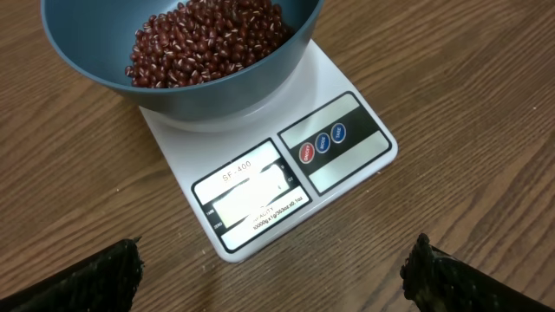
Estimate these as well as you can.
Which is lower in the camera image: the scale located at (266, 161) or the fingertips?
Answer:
the fingertips
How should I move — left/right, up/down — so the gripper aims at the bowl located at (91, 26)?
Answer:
left: 12.5 centimetres; up: 6.9 centimetres
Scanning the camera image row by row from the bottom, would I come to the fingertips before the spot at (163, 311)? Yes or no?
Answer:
no
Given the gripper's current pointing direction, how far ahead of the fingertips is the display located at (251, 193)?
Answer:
9.6 centimetres
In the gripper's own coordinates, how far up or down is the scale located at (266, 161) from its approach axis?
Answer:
down: 2.1 centimetres
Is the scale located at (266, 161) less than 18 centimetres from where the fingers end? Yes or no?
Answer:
yes
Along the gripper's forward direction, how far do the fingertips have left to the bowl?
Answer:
13.6 centimetres
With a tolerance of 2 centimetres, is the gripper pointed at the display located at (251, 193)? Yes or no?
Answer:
no
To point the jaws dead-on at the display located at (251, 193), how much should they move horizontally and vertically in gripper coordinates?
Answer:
left: 1.8 centimetres; down: 3.8 centimetres
